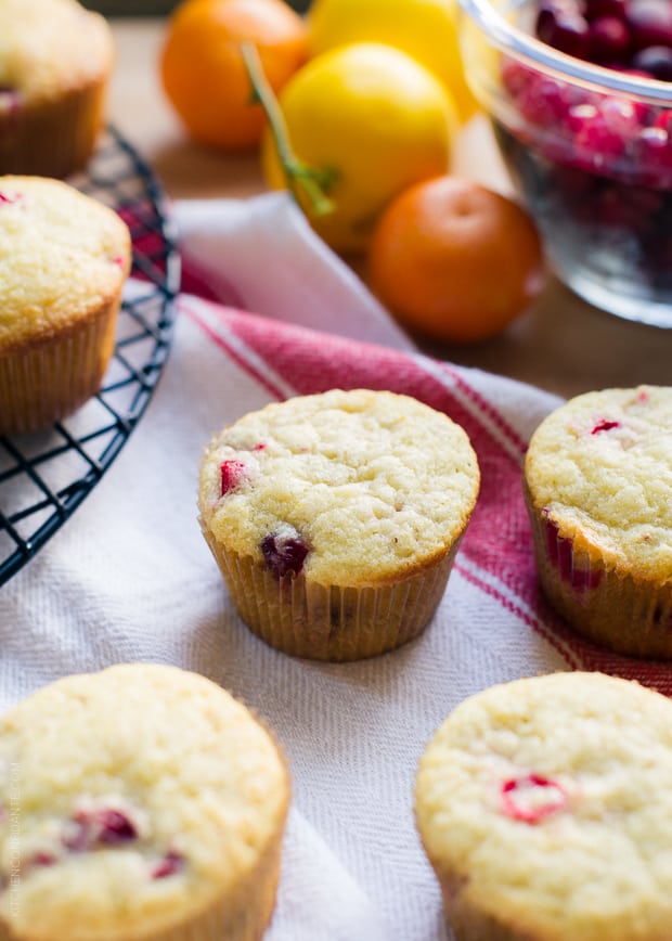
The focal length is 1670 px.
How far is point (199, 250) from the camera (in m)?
0.548
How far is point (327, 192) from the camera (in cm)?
54.8
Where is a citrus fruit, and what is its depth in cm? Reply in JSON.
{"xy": [362, 134], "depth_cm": 53.2}
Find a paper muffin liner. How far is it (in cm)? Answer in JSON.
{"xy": [332, 607], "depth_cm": 41.6}
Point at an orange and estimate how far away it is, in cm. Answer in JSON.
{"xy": [454, 260], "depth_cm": 50.3}
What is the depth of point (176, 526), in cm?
46.4
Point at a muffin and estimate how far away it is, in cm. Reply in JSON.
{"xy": [337, 519], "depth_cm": 41.5}
